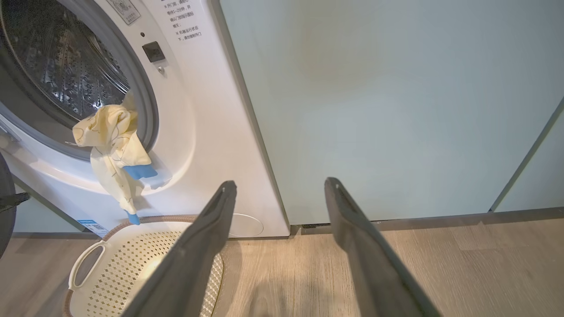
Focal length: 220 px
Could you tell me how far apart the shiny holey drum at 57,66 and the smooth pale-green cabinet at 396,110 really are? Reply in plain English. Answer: The straight-line distance between the shiny holey drum at 57,66 and the smooth pale-green cabinet at 396,110 is 60.3 cm.
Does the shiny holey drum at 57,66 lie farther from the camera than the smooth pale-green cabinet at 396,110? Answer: yes
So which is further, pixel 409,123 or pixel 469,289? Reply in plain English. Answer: Between pixel 469,289 and pixel 409,123, the one that lies farther from the camera is pixel 469,289.
